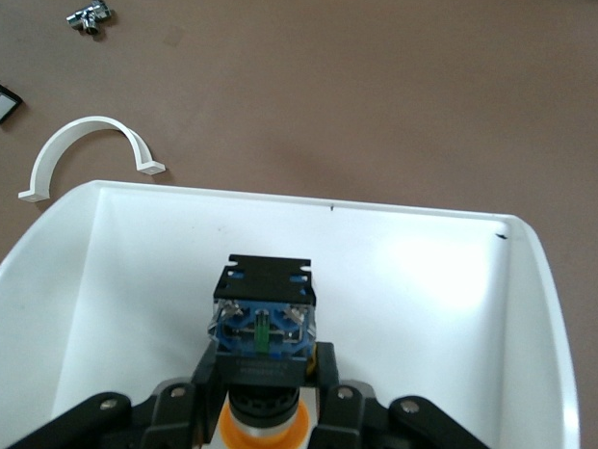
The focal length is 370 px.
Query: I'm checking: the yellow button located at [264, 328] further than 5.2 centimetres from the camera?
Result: yes
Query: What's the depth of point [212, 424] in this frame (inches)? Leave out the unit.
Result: 5.2
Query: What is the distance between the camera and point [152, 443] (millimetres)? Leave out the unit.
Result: 89
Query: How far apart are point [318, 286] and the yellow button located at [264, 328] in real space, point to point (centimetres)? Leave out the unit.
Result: 9.2
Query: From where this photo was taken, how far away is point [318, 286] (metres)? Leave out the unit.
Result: 0.217
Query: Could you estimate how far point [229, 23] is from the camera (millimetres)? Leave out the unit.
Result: 499
